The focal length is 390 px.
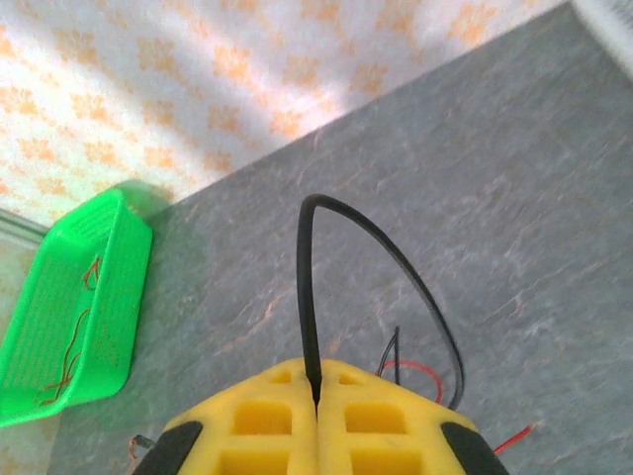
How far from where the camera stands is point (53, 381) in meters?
0.683

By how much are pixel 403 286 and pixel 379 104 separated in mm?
282

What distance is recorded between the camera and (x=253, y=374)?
47.6 cm

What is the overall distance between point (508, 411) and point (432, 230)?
7.49 inches

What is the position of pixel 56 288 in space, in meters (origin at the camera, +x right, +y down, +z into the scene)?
(-0.514, 0.106, 0.747)

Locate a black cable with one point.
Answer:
[308, 287]

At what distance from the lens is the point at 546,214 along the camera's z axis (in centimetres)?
37.2

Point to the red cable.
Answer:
[437, 383]

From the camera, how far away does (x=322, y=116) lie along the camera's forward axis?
59.3 cm

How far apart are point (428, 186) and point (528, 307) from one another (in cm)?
17.5

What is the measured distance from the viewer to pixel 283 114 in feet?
1.921

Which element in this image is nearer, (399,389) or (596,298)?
(399,389)

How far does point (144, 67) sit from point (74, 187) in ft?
1.032

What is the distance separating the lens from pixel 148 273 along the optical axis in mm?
689

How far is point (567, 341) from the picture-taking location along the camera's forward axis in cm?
32.0

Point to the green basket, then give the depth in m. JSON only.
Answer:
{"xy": [110, 298], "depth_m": 0.585}

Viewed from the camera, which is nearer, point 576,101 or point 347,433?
point 347,433

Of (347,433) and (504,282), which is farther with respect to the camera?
(504,282)

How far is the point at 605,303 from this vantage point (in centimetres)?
31.7

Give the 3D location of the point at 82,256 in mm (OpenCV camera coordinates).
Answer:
(-496, 47, 800)
